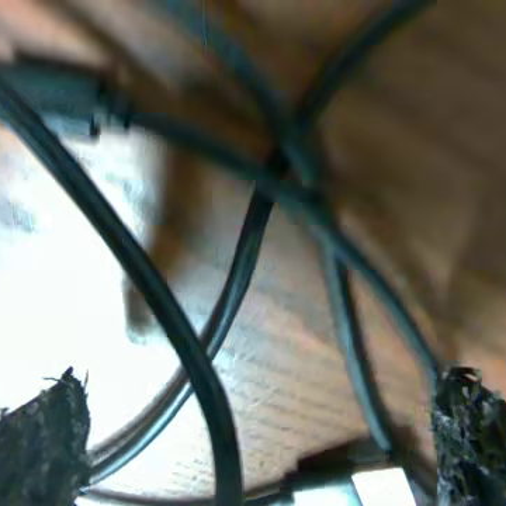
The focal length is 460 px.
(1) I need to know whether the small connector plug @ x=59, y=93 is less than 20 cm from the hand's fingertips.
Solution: yes
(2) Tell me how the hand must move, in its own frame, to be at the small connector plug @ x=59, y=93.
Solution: 3.7 cm left / 6.2 cm up / 2.0 cm forward
